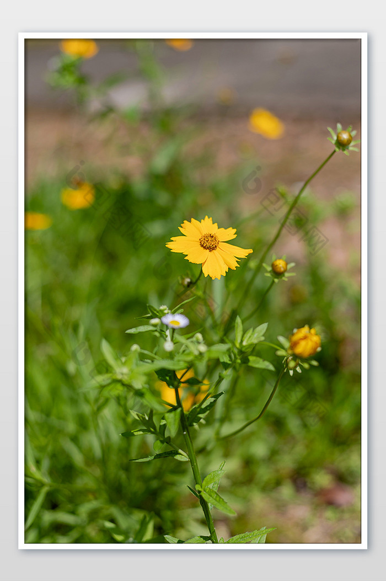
Input: What's the span of the green leaf seen at 163,456 along its longest direction? In millimeters, please.
Output: Around 32 mm
Input: Please determine how far apart the green stem seen at 279,232 and the green leaf seen at 163,456 are. In millimeters, please.
Output: Around 153 mm
Input: what is distance of the green leaf seen at 163,456 to the camera
In millimeters, please.
Output: Around 383 mm
Input: The green stem seen at 279,232 width? In millimeters, please.
Output: Around 2 mm
